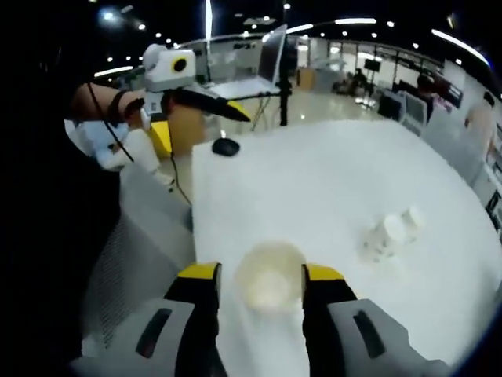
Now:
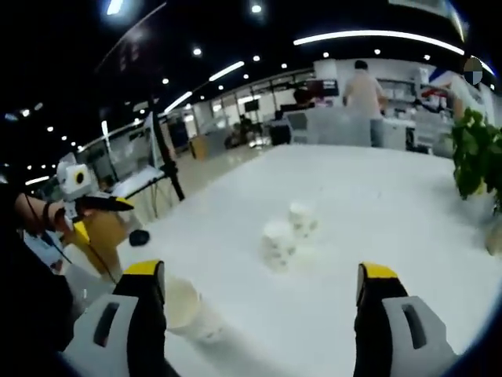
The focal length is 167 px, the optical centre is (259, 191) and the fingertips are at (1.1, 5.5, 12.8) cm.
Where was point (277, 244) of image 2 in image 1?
[388, 243]
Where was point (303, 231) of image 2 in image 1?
[406, 239]
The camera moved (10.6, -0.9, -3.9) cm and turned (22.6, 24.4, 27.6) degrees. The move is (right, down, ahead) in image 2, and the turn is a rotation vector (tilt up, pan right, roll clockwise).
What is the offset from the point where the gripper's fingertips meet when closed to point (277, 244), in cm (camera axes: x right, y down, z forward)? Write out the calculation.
In image 1: (388, 243)
Lens distortion: too large to triangulate
Estimated depth: about 25.7 cm
Right of the camera: about 2.8 cm
Down from the camera: about 8.5 cm
Offset = (right, down, depth) - fingertips = (2.8, 8.5, 25.7) - (1.1, 5.5, 12.8) = (1.7, 3.0, 12.9) cm
Between the fingers? no
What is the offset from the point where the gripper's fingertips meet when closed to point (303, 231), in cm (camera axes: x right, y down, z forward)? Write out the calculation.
In image 1: (406, 239)
Lens distortion: too large to triangulate
Estimated depth: about 30.6 cm
Right of the camera: about 8.5 cm
Down from the camera: about 7.6 cm
Offset = (right, down, depth) - fingertips = (8.5, 7.6, 30.6) - (1.1, 5.5, 12.8) = (7.4, 2.1, 17.8) cm
Between the fingers? no
